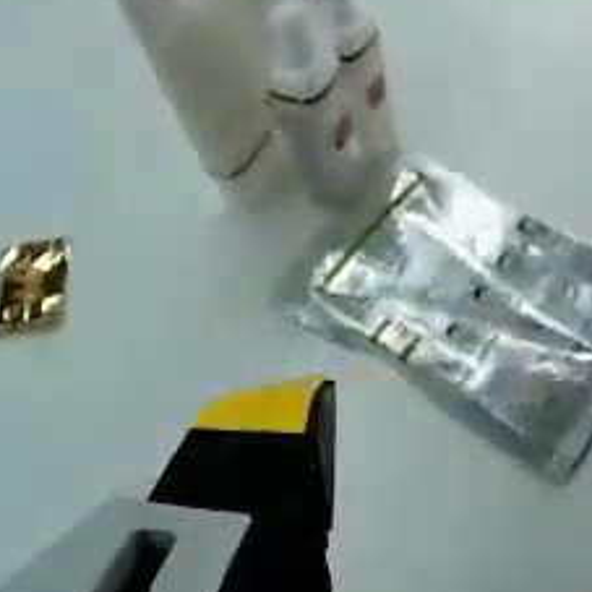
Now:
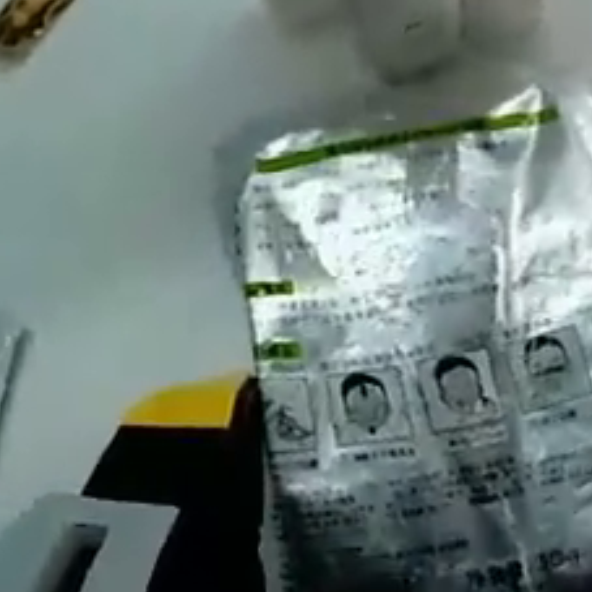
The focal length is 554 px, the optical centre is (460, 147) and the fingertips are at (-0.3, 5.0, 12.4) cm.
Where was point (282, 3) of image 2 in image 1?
[245, 196]
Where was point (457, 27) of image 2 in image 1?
[363, 162]
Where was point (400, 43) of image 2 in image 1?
[348, 184]
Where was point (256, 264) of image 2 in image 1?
[363, 326]
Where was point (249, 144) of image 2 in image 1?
[300, 281]
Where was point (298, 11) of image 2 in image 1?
[257, 196]
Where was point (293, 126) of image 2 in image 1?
[319, 257]
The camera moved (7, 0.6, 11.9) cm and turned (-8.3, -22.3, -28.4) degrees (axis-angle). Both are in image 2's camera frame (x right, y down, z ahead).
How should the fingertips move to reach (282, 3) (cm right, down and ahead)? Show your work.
In image 1: (245, 196)
Lens distortion: noticeable, but triangulation still works here
Corrected for the turn = (245, 196) rotated by (8.3, 22.3, 28.4) degrees = (484, 67)
Parallax in x = 484 - 282 = 202 px
Pixels from centre = 484 - 460 = 24 px
Depth = (focal length * move right - pixels from centre * move ahead) / parallax = (554 * 7 - 24 * 11.9) / 202 = (3878 - 285.6) / 202 = 3592.4 / 202 = 17.8 cm
Right of the camera ~ -6.1 cm
Down from the camera ~ -4.9 cm
From the fingertips = (right, down, depth) - fingertips = (-6.1, -4.9, 17.8) - (-0.3, 5.0, 12.4) = (-5.8, -9.9, 5.4) cm
Between the fingers? no
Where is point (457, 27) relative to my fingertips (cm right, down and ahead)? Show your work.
In image 1: (363, 162)
Lens distortion: small
Corrected for the turn = (363, 162) rotated by (8.3, 22.3, 28.4) degrees = (598, 88)
Parallax in x = 598 - 457 = 141 px
Pixels from centre = 598 - 460 = 138 px
Depth = (focal length * move right - pixels from centre * move ahead) / parallax = (554 * 7 - 138 * 11.9) / 141 = (3878 - 1642.2) / 141 = 2235.8 / 141 = 15.9 cm
Right of the camera = (x - centre x) * depth / focal length = (457 - 460) * 15.9 / 554 = -0.1 cm
Down from the camera = (y - centre y) * depth / focal length = (27 - 147) * 15.9 / 554 = -3.4 cm
From the fingertips = (right, down, depth) - fingertips = (-0.1, -3.4, 15.9) - (-0.3, 5.0, 12.4) = (0.2, -8.4, 3.5) cm
Between the fingers? no
